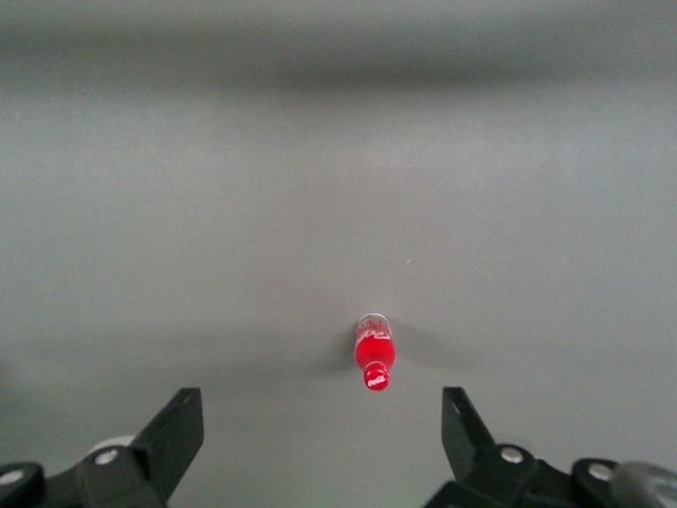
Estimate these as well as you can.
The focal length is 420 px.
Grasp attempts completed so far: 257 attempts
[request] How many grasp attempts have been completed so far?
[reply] So far, 257 grasp attempts have been completed.
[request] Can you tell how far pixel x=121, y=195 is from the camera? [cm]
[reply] The photo places pixel x=121, y=195 at a depth of 62.2 cm.
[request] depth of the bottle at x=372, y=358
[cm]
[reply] The distance between the lens and the bottle at x=372, y=358 is 52.0 cm.
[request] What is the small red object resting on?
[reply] A plain grey surface
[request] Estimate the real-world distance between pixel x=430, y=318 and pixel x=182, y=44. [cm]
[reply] Measured in 3D, the distance from pixel x=430, y=318 to pixel x=182, y=44 is 52.8 cm.
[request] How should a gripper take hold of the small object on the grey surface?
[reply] Gently, around its sides
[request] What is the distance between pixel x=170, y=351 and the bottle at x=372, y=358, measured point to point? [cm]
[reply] Straight-line distance, pixel x=170, y=351 to the bottle at x=372, y=358: 33.2 cm.
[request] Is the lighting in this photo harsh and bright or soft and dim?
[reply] Soft and dim
